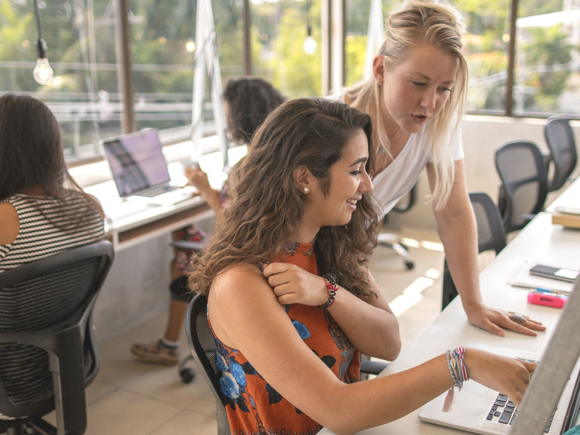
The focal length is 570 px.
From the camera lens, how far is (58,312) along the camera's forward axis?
1622 mm

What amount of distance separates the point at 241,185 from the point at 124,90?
2.61m

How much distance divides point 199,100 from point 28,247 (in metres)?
1.94

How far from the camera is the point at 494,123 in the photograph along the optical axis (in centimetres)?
477

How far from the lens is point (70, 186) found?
189 centimetres

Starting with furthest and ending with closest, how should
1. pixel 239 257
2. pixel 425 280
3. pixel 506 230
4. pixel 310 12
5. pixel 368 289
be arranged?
pixel 310 12, pixel 425 280, pixel 506 230, pixel 368 289, pixel 239 257

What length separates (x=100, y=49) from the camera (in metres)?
3.37

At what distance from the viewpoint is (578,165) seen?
182 inches

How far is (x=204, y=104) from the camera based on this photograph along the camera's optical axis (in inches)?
136

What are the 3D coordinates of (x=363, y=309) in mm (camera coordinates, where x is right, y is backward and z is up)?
(158, -1237, -200)

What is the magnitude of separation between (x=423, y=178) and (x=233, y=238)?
158 inches

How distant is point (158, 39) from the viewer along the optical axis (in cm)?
374

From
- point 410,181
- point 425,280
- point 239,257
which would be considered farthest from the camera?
point 425,280

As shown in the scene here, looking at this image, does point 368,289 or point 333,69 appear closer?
point 368,289

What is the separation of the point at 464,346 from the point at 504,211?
204 centimetres

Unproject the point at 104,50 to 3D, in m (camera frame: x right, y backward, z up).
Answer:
(-1.11, -3.40, 1.00)

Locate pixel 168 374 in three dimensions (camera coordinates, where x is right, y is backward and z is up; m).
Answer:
(-0.59, -2.76, -0.76)

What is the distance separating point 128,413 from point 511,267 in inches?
65.1

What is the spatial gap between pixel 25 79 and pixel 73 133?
39 cm

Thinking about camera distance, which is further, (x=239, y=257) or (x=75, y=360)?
(x=75, y=360)

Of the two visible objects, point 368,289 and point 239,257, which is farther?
point 368,289

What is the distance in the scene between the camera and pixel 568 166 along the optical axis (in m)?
4.20

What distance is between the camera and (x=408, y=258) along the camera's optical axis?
13.4ft
